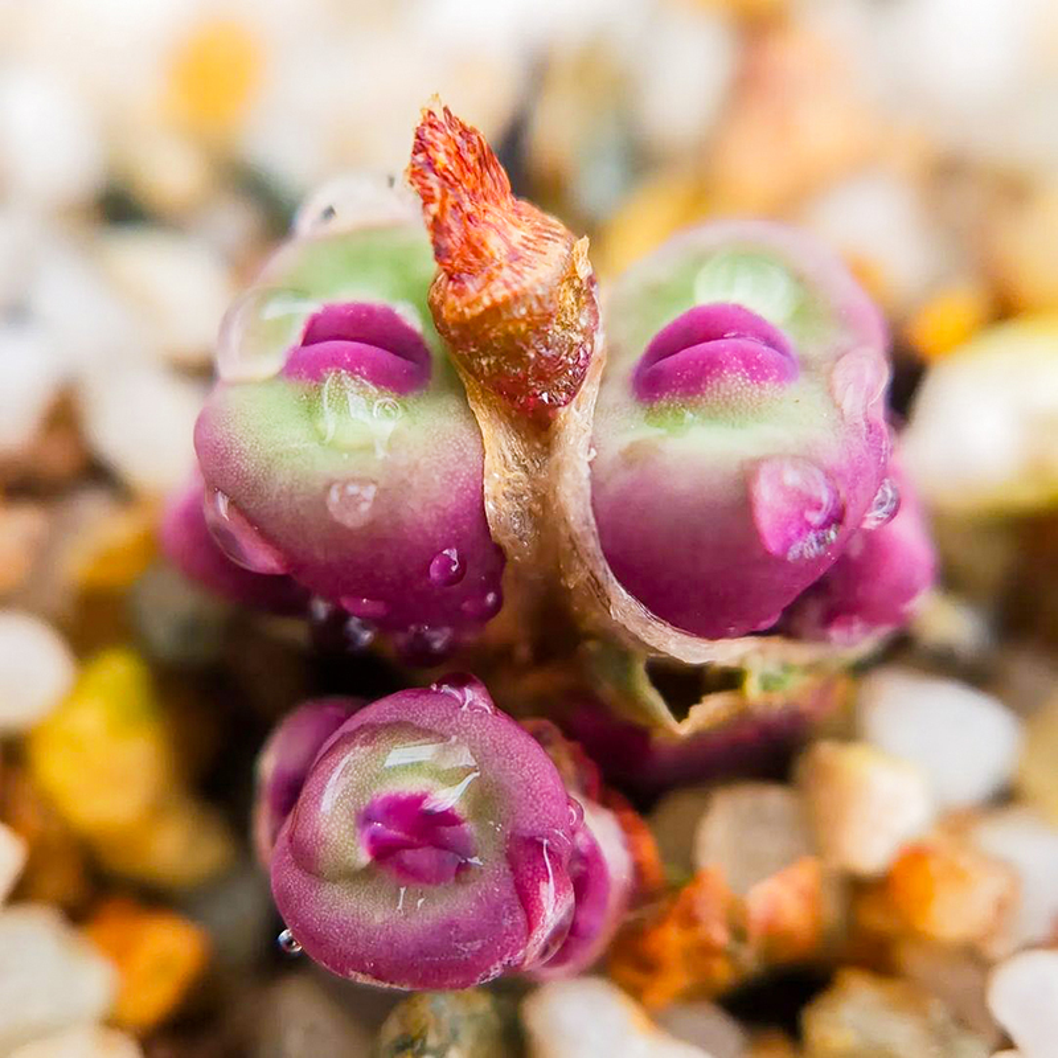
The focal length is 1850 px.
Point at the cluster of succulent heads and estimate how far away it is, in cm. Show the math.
Position in the image: (528, 505)
Edges: (323, 962), (680, 234)
Apparent span = sqrt((680 - 323)^2 + (962 - 234)^2) = 811 px
Actual span: about 1.9 cm
Depth = focal length * actual span / apparent span = 1850 * 1.9 / 811 = 4.3 cm
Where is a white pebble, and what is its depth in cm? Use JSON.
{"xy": [942, 732], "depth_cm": 5.4}
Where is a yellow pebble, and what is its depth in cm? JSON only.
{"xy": [105, 747], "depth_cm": 5.3}
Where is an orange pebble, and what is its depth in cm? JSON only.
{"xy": [148, 959], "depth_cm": 5.2}
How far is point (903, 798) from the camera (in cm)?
5.0
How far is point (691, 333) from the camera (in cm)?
4.4
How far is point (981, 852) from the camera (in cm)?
5.1
